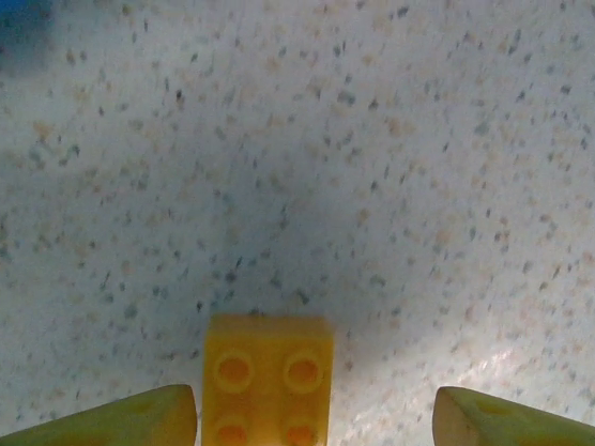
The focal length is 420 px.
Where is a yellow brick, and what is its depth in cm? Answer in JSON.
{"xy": [269, 398], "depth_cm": 10.1}
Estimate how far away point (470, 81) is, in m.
0.117
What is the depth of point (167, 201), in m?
0.112
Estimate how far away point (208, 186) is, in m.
0.113
